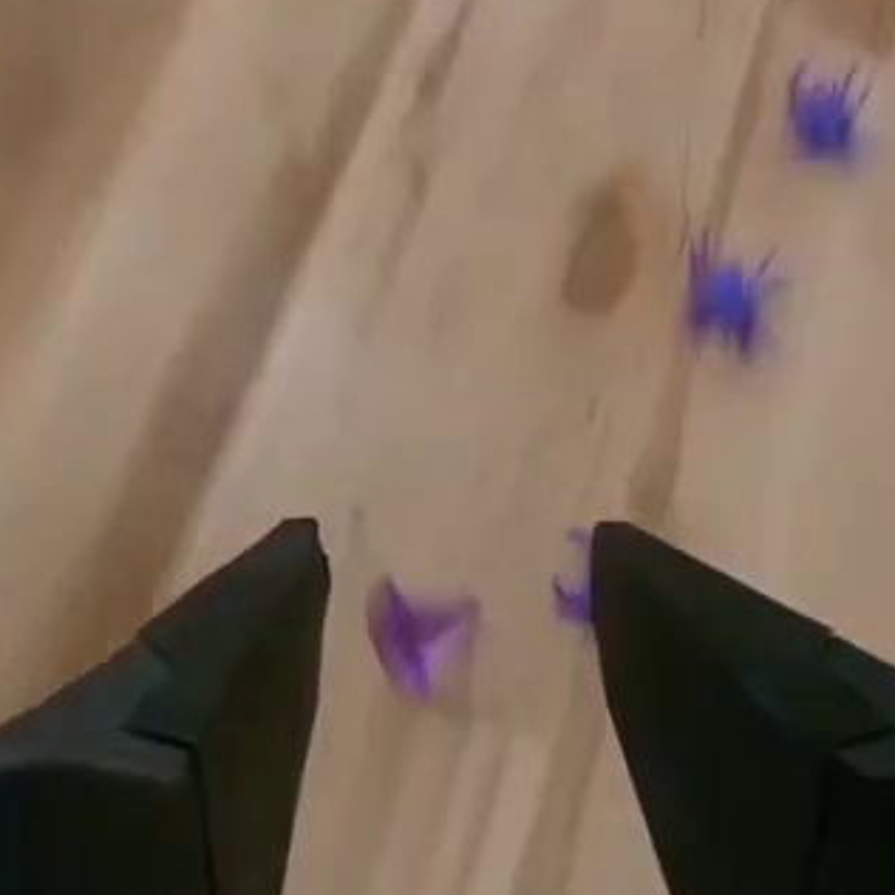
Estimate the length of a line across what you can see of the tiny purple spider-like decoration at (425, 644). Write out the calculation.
True size ≈ 2.1 cm
Opposite edges: (370, 631), (466, 654)
Size in the image = √((466 − 370)² + (654 − 631)²) = 99 px
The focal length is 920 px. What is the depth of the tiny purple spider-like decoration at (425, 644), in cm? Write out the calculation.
Distance = focal length × true size ÷ size in the image = 920 × 2.1 ÷ 99 = 19.5 cm
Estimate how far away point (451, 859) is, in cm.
18.2
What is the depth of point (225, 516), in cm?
18.2
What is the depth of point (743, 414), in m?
0.23
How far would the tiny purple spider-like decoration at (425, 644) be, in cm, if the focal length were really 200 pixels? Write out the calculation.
Distance = focal length × true size ÷ size in the image = 200 × 2.1 ÷ 99 = 4.2 cm
